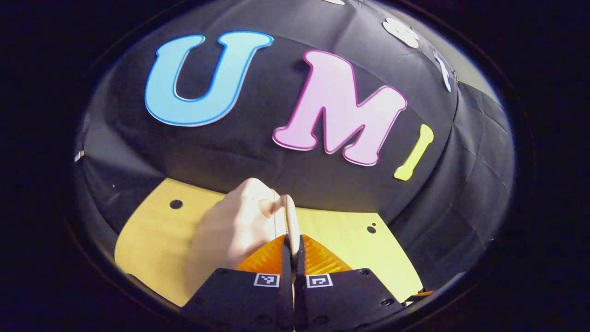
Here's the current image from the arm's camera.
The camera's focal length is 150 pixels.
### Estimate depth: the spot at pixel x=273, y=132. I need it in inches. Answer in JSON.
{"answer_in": 13.8}

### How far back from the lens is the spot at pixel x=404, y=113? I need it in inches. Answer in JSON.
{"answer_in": 14.8}

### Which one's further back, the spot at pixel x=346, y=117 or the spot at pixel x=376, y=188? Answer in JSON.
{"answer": "spot at pixel x=376, y=188"}

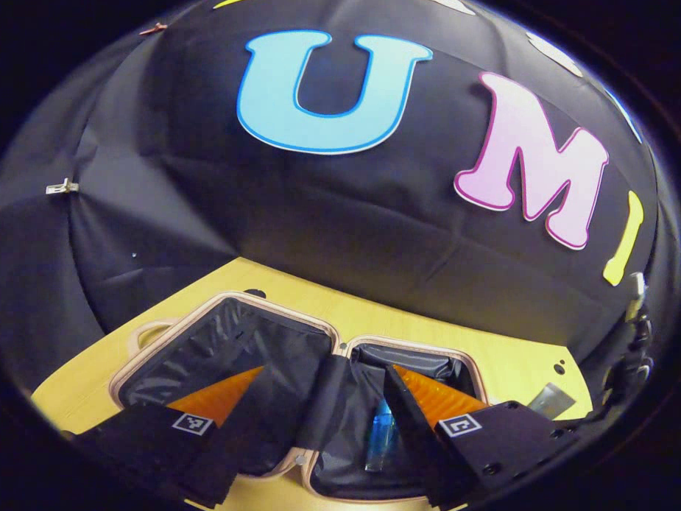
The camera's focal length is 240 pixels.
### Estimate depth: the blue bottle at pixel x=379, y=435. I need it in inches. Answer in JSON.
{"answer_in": 8.4}

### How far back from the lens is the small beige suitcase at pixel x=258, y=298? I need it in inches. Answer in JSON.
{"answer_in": 15.7}

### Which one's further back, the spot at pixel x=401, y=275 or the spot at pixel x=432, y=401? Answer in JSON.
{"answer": "spot at pixel x=401, y=275"}

